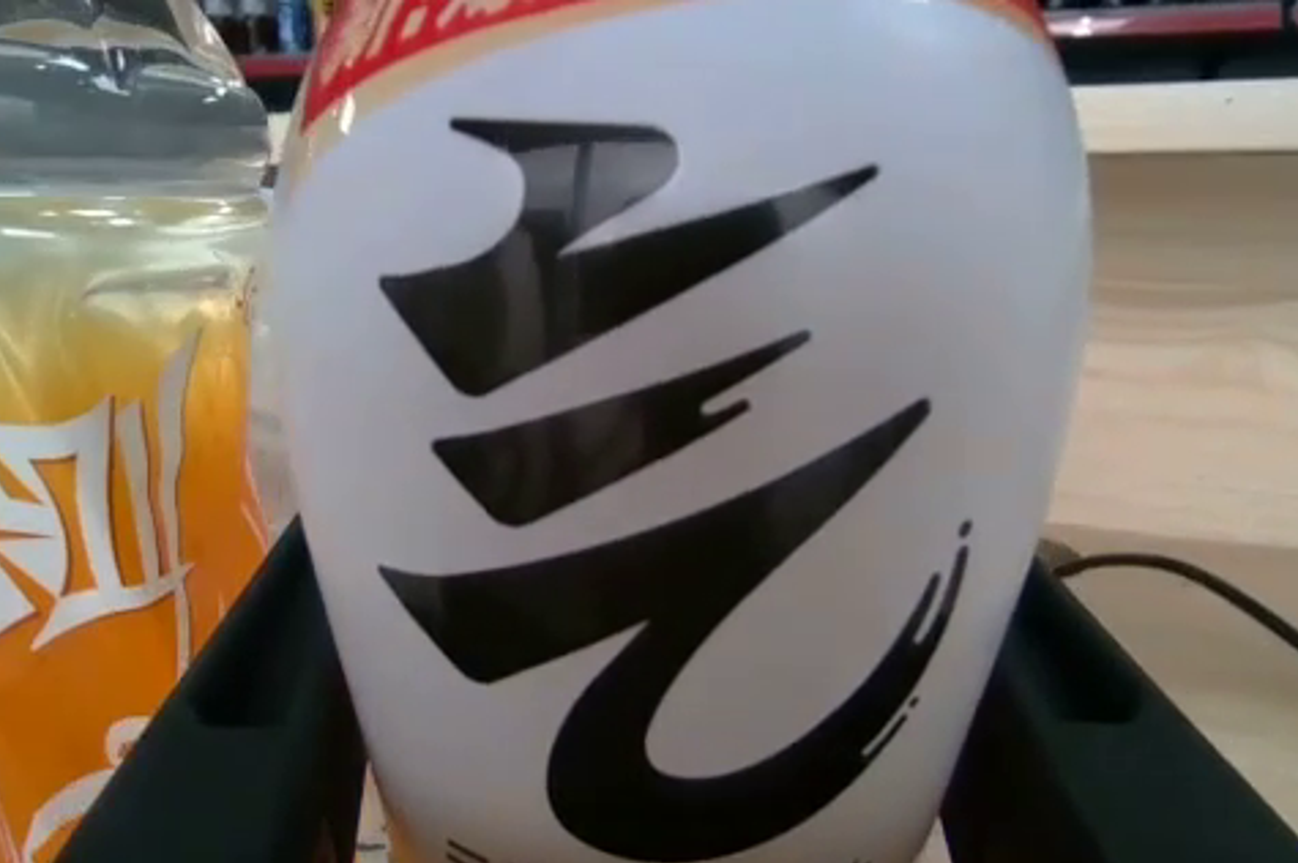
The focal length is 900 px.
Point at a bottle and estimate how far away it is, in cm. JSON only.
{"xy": [673, 290], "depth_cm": 5.7}
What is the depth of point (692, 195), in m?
0.055
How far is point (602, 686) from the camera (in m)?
0.070
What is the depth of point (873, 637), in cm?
7.0
